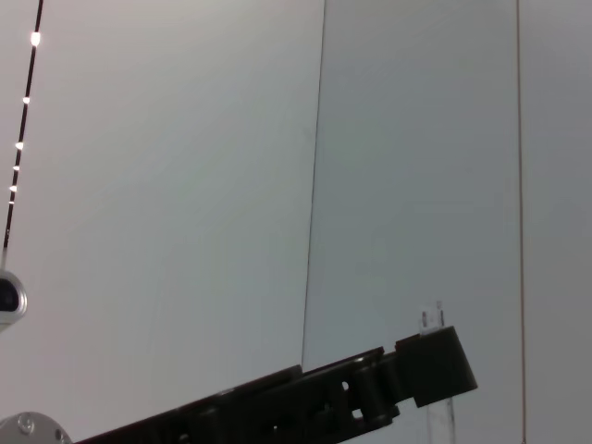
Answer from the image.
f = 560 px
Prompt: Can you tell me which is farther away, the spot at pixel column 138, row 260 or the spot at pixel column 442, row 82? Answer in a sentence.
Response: Of the two, the spot at pixel column 138, row 260 and the spot at pixel column 442, row 82, the farther is the spot at pixel column 138, row 260.

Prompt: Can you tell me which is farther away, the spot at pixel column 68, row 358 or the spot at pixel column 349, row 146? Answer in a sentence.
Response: Of the two, the spot at pixel column 68, row 358 and the spot at pixel column 349, row 146, the farther is the spot at pixel column 349, row 146.

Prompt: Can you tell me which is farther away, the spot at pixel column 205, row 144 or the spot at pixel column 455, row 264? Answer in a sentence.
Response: Of the two, the spot at pixel column 205, row 144 and the spot at pixel column 455, row 264, the farther is the spot at pixel column 205, row 144.

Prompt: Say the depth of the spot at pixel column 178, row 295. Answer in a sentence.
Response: The spot at pixel column 178, row 295 appears at a camera distance of 0.755 metres.

